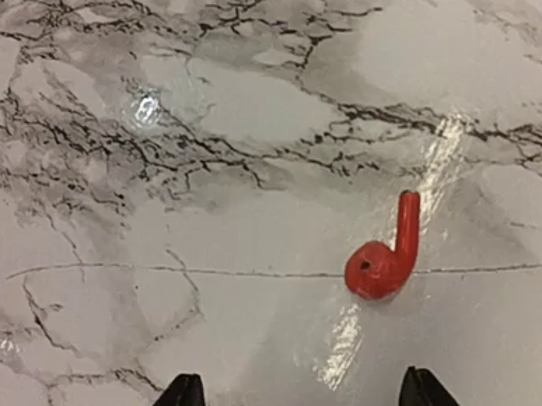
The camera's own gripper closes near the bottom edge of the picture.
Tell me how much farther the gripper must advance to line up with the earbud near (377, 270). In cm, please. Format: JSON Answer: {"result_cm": 3.2}
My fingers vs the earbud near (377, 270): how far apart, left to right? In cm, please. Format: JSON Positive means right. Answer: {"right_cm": 1.9}
